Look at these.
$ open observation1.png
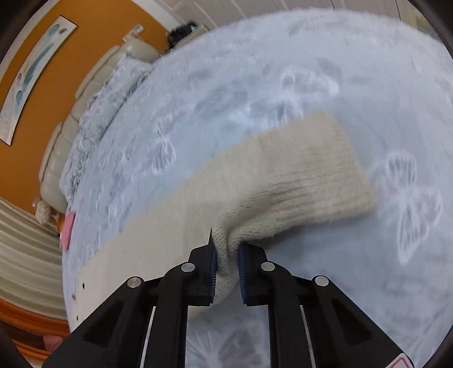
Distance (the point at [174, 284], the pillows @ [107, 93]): 138.3 cm
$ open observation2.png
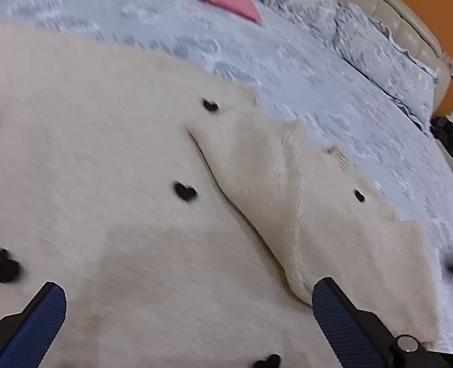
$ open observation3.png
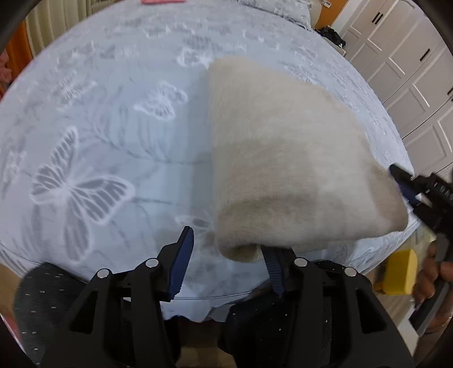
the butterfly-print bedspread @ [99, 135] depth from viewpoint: 17.2 cm
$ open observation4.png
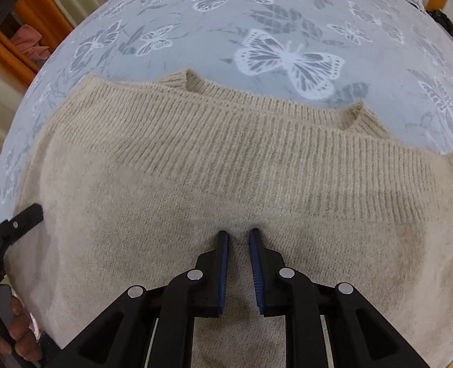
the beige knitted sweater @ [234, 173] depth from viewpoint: 13.1 cm
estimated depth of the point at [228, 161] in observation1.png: 16.0 cm
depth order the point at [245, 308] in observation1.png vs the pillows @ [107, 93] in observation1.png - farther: the pillows @ [107, 93] in observation1.png
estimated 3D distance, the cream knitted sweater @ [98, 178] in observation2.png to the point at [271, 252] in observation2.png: 13.9 cm
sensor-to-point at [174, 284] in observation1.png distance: 6.3 cm
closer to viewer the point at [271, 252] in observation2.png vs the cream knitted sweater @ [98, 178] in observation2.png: the cream knitted sweater @ [98, 178] in observation2.png
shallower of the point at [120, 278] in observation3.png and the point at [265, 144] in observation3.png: the point at [120, 278] in observation3.png
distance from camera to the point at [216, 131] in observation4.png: 14.2 cm
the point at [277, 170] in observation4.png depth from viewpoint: 13.1 cm
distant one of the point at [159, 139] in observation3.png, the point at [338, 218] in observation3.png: the point at [159, 139] in observation3.png
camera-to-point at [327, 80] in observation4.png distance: 16.4 cm
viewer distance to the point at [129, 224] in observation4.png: 12.1 cm
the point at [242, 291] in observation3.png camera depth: 15.7 cm
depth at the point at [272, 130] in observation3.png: 11.9 cm
